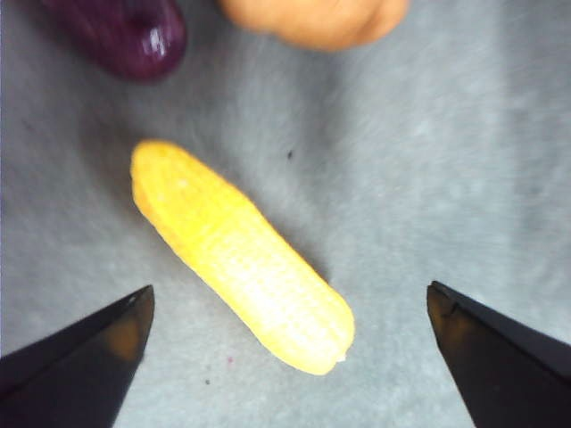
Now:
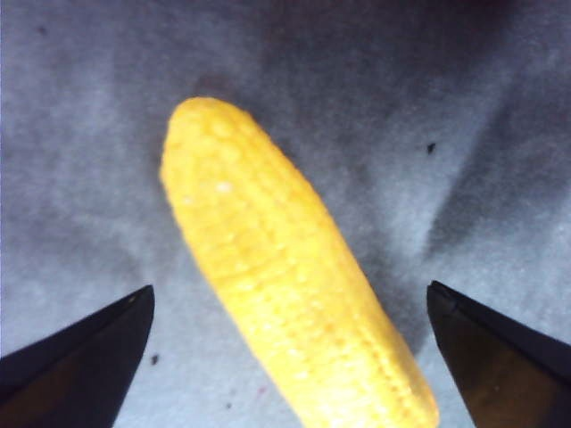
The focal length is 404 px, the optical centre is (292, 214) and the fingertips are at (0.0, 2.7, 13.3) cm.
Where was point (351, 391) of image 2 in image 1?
[292, 296]
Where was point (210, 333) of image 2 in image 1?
[181, 322]
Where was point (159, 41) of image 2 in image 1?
[109, 119]
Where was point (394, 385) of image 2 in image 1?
[317, 286]
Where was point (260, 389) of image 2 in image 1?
[229, 358]
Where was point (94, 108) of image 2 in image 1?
[68, 168]
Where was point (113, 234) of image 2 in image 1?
[94, 257]
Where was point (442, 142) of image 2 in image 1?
[294, 150]
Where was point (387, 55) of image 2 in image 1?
[249, 107]
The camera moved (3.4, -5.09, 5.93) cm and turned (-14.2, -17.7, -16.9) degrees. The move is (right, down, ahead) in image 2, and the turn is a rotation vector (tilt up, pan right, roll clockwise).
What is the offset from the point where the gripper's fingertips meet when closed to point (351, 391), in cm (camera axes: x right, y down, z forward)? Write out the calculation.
Match in image 1: (292, 296)
Lens distortion: small
Corrected for the turn = (292, 296) rotated by (14.2, 17.7, 16.9) degrees = (408, 212)
Parallax in y = 212 - 391 = -179 px
Pixels from centre = 212 - 214 = -2 px
Depth = (focal length * move down - pixels from centre * move ahead) / parallax = (404 * (-5.09) - (-2) * 5.93) / (-179) = (-2056.36 - (-11.86)) / (-179) = -2044.5 / (-179) = 11.4 cm
Right of the camera = (x - centre x) * depth / focal length = (351 - 292) * 11.4 / 404 = 1.7 cm
Down from the camera = (y - centre y) * depth / focal length = (391 - 214) * 11.4 / 404 = 5.0 cm
Offset = (right, down, depth) - fingertips = (1.7, 5.0, 11.4) - (0.0, 2.7, 13.3) = (1.7, 2.3, -1.9) cm
Would the fingertips close on that exact spot? maybe
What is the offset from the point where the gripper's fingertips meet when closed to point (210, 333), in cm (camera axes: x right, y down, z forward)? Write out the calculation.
Match in image 1: (181, 322)
Lens distortion: small
Corrected for the turn = (181, 322) rotated by (14.2, 17.7, 16.9) degrees = (298, 201)
Parallax in y = 201 - 333 = -132 px
Pixels from centre = 201 - 214 = -13 px
Depth = (focal length * move down - pixels from centre * move ahead) / parallax = (404 * (-5.09) - (-13) * 5.93) / (-132) = (-2056.36 - (-77.09)) / (-132) = -1979.27 / (-132) = 15.0 cm
Right of the camera = (x - centre x) * depth / focal length = (210 - 292) * 15.0 / 404 = -3.0 cm
Down from the camera = (y - centre y) * depth / focal length = (333 - 214) * 15.0 / 404 = 4.4 cm
Offset = (right, down, depth) - fingertips = (-3.0, 4.4, 15.0) - (0.0, 2.7, 13.3) = (-3.0, 1.7, 1.7) cm
Would the fingertips close on that exact spot? no
